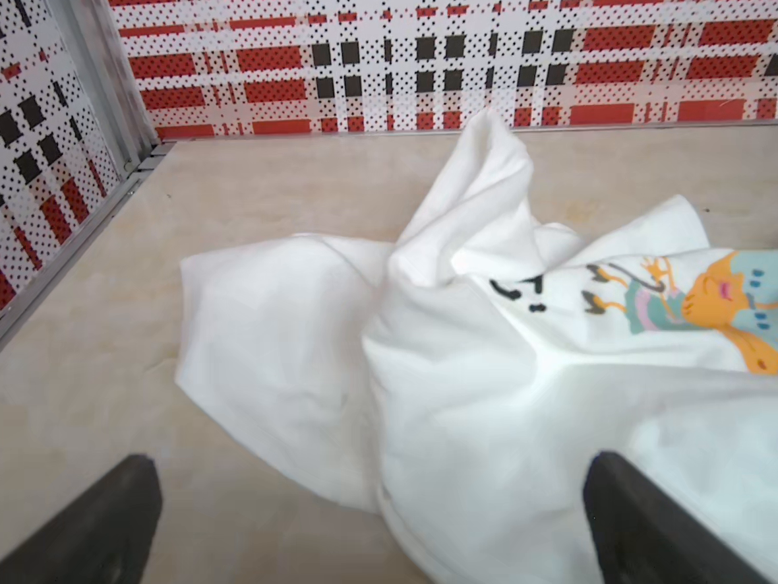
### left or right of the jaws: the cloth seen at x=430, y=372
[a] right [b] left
a

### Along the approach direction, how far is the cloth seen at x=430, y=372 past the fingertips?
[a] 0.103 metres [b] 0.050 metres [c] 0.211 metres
b

